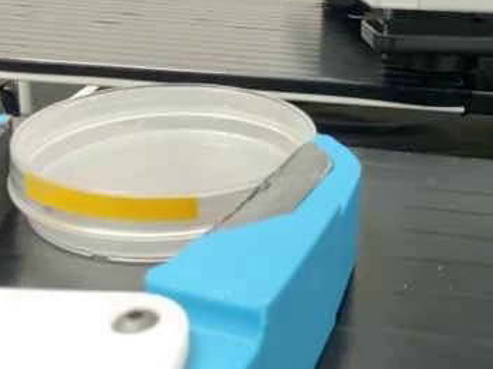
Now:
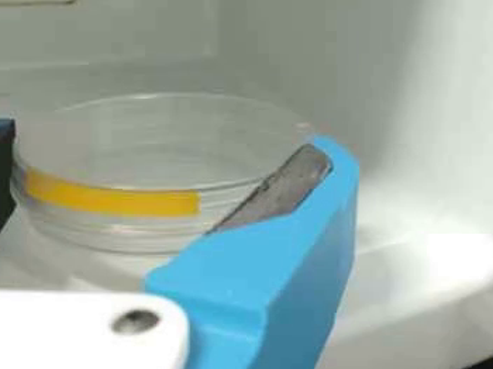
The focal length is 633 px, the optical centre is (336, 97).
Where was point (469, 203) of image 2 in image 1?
out of view
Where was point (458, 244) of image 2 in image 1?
out of view
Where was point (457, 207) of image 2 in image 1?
out of view
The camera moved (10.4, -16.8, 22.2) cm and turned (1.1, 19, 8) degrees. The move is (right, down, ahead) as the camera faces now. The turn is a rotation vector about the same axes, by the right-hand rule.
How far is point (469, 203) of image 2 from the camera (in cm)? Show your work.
Match in image 1: out of view, so can't triangulate
Estimated depth ~ 22.3 cm
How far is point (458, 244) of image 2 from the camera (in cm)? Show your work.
Match in image 1: out of view, so can't triangulate
Estimated depth ~ 22.2 cm
